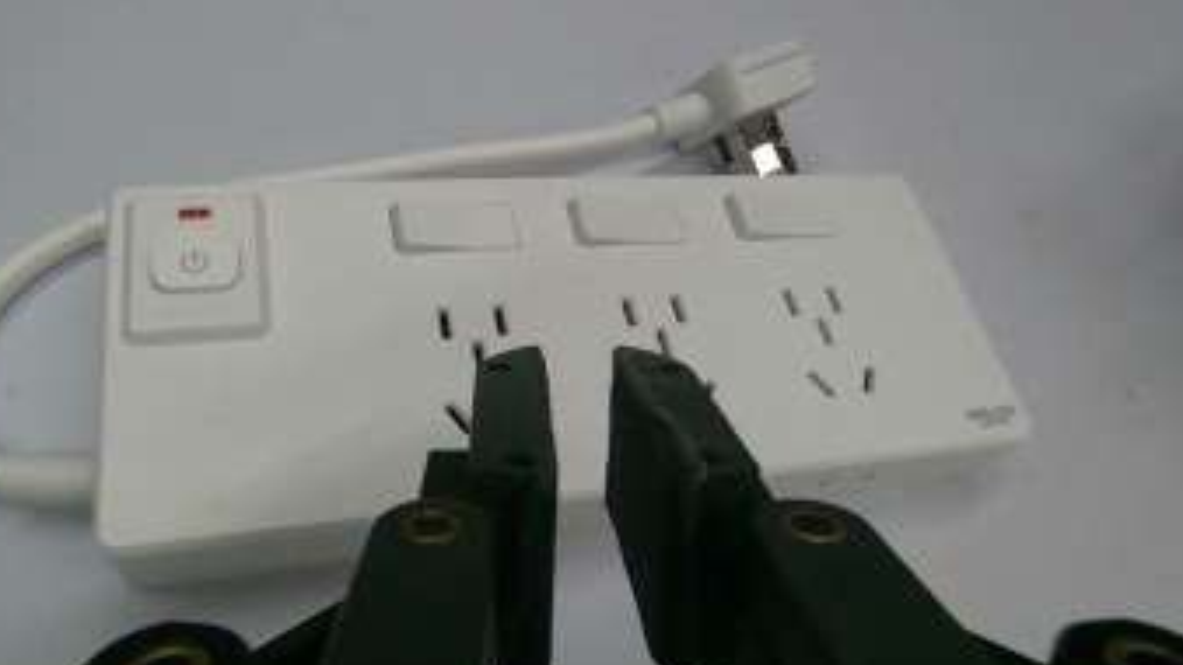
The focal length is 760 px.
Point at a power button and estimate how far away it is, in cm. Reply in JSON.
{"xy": [197, 257], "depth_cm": 16.2}
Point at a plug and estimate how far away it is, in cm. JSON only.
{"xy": [754, 82], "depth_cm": 21.2}
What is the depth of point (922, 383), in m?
0.186
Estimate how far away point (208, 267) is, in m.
0.161
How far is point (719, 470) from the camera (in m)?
0.077
